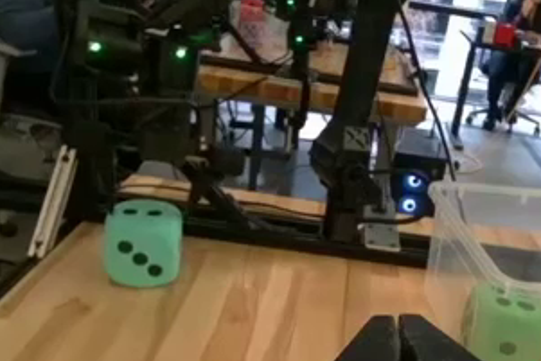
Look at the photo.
(1) will need to grip the teal die at pixel (142, 223), how wide is it
Give it in centimetres. A rough figure will do. Number only.
Solution: 9
(2) Find the depth of the teal die at pixel (142, 223). Give it in centimetres. A rough figure will do. Number only.
Solution: 67
